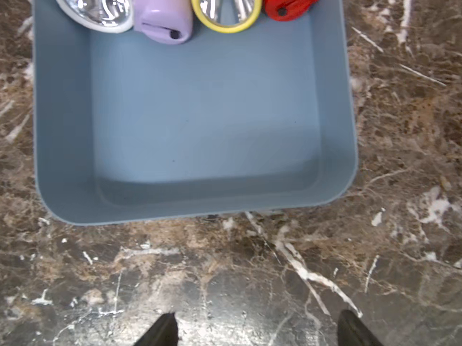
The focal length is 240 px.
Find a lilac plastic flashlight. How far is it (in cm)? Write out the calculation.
Pixel: (163, 13)
Edge pixels: (134, 10), (192, 10)
Apparent size = 192 - 134 = 58 px
Actual size ~ 3.5 cm
Distance from the camera = focal length * actual size / apparent size = 240 * 3.5 / 58 = 14.5 cm
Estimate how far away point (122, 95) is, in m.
0.179
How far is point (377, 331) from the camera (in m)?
0.178
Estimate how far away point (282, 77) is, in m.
0.186
